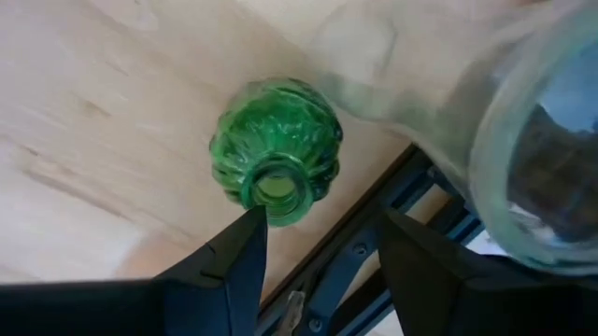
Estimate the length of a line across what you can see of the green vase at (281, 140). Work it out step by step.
Actual span: about 5.8 cm
Opposite edges: (242, 205), (313, 90)
Apparent span = sqrt((313 - 242)^2 + (205 - 90)^2) = 135 px
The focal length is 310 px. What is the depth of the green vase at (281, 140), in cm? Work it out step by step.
Depth = focal length * actual span / apparent span = 310 * 5.8 / 135 = 13.3 cm
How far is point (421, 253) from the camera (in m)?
0.080
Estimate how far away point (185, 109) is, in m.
0.173
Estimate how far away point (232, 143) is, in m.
0.127
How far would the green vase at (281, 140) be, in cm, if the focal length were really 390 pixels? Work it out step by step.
Depth = focal length * actual span / apparent span = 390 * 5.8 / 135 = 16.8 cm
